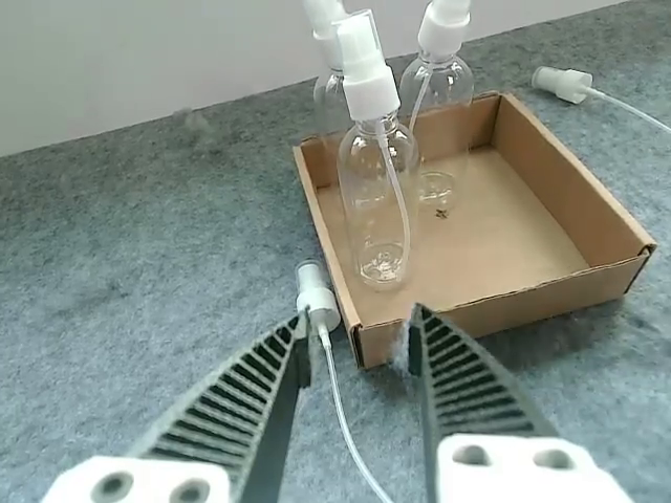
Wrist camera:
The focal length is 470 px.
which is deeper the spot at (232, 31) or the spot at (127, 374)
spot at (232, 31)

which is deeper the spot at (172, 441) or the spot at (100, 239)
spot at (100, 239)

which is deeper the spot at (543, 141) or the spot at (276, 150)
spot at (276, 150)

